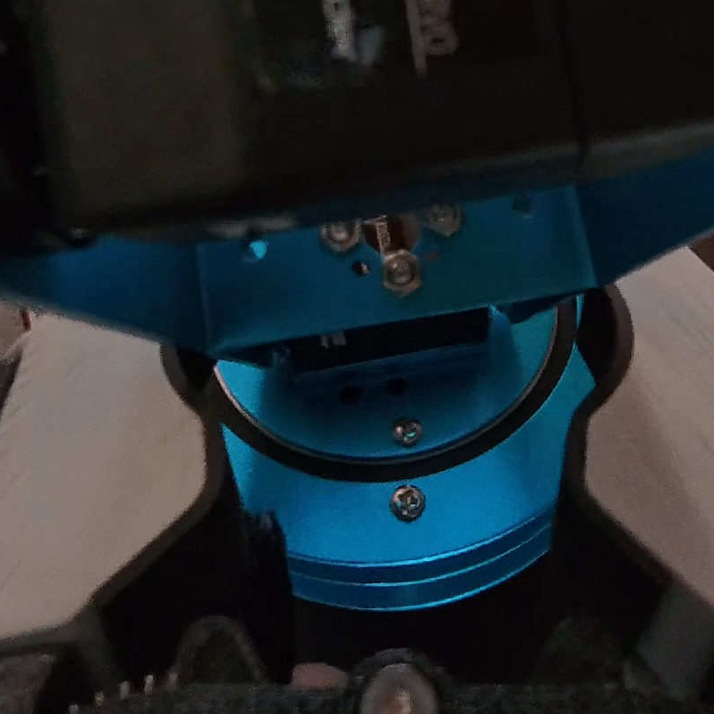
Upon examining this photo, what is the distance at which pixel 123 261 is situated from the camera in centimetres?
7.2

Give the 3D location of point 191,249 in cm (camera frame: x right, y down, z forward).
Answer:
(-2.0, -1.4, 9.0)

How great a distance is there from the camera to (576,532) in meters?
0.076

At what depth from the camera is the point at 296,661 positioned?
18.0cm

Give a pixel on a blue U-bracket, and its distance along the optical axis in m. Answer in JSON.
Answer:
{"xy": [387, 278], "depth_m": 0.090}

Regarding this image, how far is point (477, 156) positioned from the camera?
0.044 meters

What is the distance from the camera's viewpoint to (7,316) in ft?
0.675

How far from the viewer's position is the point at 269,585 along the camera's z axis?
122mm

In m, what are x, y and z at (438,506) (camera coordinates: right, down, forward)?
(0.014, 0.023, 0.118)

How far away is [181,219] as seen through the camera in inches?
1.75

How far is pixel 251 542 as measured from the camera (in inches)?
4.56
